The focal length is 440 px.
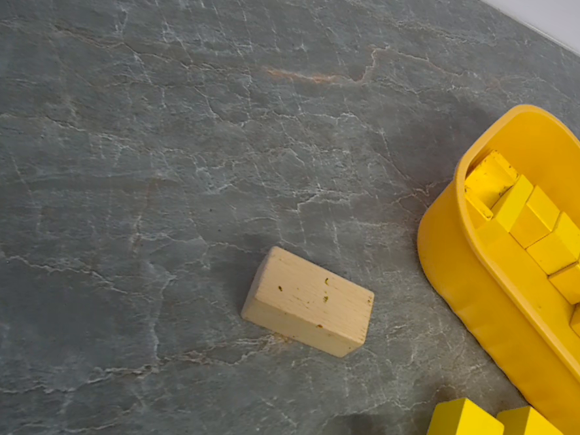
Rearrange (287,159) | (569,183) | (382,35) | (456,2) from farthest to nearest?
1. (456,2)
2. (382,35)
3. (569,183)
4. (287,159)

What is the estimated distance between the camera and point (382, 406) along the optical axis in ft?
0.776

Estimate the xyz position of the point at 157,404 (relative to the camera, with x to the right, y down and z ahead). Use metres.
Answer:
(-0.057, 0.079, 0.207)

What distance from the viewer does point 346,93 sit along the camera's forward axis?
0.334 meters

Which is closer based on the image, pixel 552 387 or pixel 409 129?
pixel 552 387

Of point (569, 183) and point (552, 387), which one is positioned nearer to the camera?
point (552, 387)

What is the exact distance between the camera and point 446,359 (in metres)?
0.262

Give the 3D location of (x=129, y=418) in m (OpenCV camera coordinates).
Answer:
(-0.067, 0.082, 0.202)

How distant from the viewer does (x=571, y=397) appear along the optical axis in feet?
0.721

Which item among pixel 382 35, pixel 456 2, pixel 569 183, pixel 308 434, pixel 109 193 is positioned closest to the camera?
pixel 308 434

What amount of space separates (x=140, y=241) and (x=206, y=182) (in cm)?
4.8

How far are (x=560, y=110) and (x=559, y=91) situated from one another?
30 millimetres

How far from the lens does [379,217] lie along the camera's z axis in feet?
0.967

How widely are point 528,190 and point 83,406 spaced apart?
304 mm

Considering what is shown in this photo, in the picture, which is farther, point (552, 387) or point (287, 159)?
point (287, 159)

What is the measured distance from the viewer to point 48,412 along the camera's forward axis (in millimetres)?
196

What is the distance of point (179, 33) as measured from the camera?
1.002ft

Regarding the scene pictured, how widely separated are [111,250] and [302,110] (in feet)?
0.483

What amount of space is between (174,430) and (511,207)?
24.9 cm

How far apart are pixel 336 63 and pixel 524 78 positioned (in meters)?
0.236

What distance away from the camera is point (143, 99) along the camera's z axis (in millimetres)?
276

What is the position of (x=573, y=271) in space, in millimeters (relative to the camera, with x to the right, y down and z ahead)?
(218, 37, 301)

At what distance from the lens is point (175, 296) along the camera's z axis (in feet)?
0.760
